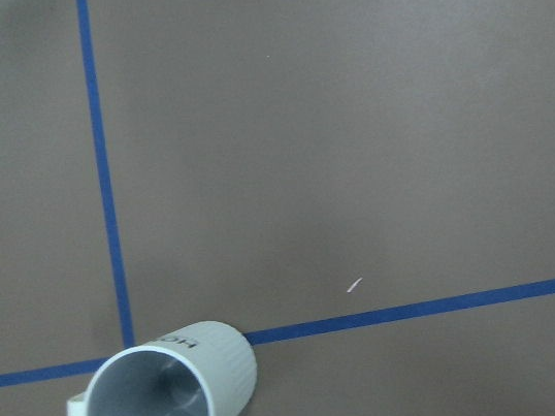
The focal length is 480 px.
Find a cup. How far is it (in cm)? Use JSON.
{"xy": [180, 378], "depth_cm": 37.2}
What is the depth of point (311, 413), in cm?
35.9
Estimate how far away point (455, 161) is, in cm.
36.0
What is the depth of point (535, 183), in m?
0.350
